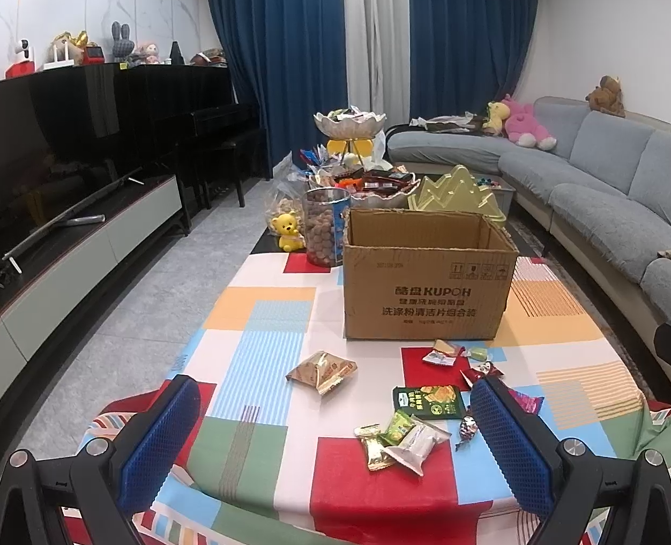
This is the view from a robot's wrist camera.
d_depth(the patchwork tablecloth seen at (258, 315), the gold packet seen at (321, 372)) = 0.16 m
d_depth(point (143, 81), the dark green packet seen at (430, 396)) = 1.06 m
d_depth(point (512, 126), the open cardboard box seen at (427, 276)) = 1.78 m
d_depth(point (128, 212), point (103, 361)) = 0.32 m
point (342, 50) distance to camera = 2.33 m
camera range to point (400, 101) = 2.58 m
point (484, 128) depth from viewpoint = 2.26 m
